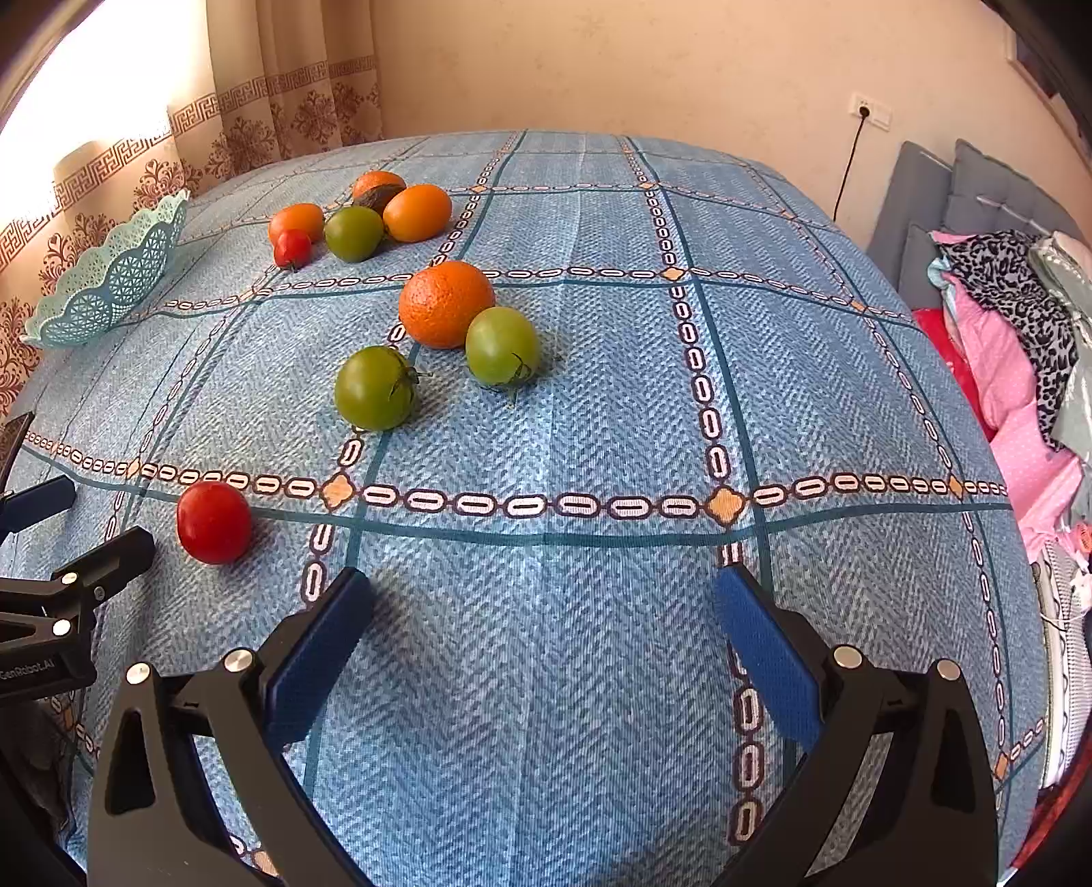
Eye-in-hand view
Prompt: Width of the green tomato near x=502, y=343 please. [m]
Response: Roughly 0.026 m.

Prompt: If I'm looking through this camera, how far away is the blue checked bedspread near x=540, y=709 in m?
Response: The blue checked bedspread near x=540, y=709 sits about 0.093 m away.

Prompt: Let me know the depth of the orange near x=441, y=297. [m]
Response: About 0.148 m.

